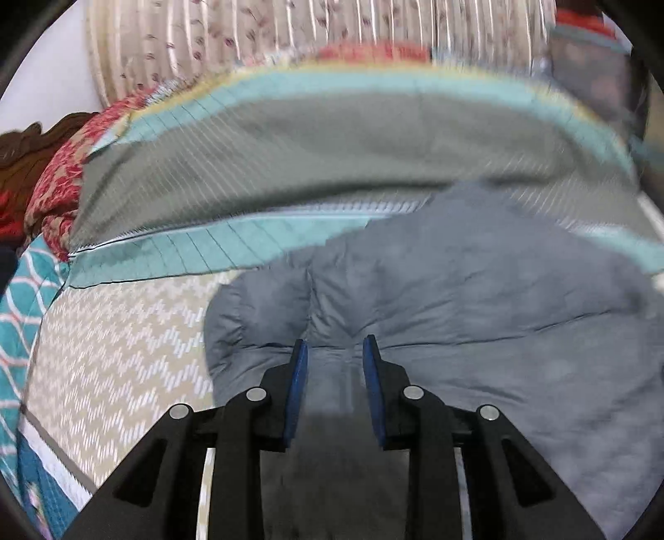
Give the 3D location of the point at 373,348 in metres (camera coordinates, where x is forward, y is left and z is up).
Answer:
(0.108, -0.018, -0.029)

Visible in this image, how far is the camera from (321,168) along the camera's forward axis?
1.020 feet

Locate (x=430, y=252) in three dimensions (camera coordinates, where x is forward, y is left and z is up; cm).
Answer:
(17.9, -7.2, 2.2)

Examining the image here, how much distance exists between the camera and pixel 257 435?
0.206 ft

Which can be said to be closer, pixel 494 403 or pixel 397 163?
pixel 494 403

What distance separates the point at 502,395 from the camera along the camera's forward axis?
107mm

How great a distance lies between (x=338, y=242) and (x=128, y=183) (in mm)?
444

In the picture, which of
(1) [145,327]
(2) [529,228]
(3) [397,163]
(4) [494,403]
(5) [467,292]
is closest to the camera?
(4) [494,403]

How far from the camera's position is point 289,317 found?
6.19 inches

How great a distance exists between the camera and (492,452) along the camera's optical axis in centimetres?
4.8

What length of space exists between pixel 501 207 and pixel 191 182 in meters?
0.407

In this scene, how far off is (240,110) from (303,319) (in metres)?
0.380

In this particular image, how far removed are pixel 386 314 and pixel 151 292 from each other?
0.954 ft

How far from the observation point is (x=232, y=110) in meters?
0.339

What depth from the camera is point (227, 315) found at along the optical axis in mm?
159

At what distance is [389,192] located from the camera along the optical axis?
1.022 feet

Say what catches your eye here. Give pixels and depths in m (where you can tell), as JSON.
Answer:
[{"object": "beige bedsheet", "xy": [116, 344]}, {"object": "folded quilt", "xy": [316, 165], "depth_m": 0.312}, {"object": "grey puffer jacket", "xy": [477, 316], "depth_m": 0.139}, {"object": "pleated cream curtain", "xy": [232, 38]}, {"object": "red patterned cloth", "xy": [54, 195]}]

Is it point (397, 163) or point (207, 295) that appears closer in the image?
point (207, 295)
